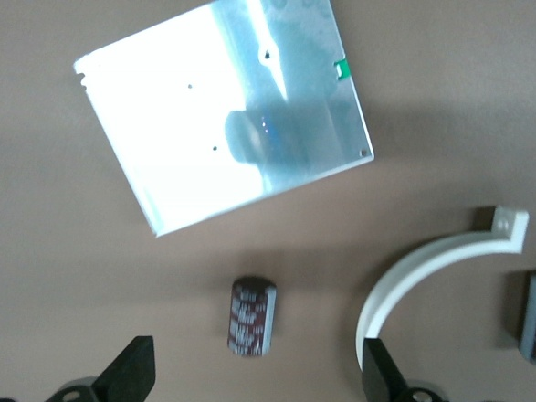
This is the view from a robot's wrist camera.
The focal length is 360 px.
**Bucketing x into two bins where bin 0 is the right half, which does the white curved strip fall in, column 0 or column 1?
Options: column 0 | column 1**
column 0

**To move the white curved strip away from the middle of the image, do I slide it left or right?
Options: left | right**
right

